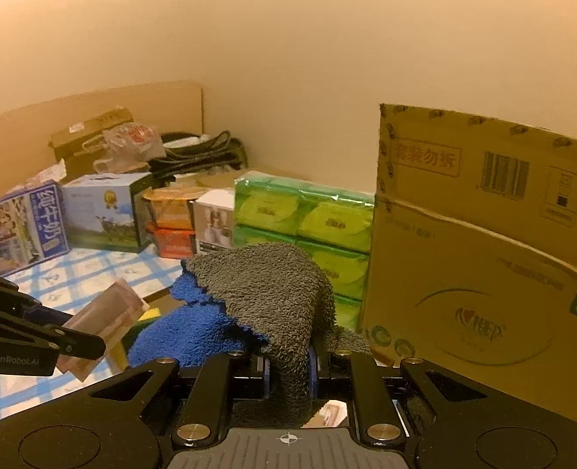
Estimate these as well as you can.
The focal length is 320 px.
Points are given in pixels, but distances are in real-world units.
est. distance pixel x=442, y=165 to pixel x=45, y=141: 165.4 cm.
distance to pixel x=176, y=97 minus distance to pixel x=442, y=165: 131.6 cm.
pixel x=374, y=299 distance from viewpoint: 49.0 cm.
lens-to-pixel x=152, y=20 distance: 141.6 cm.
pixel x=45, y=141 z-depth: 121.3 cm.
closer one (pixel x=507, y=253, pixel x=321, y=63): Pixel x=507, y=253.
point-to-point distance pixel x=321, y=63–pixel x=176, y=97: 96.2 cm.
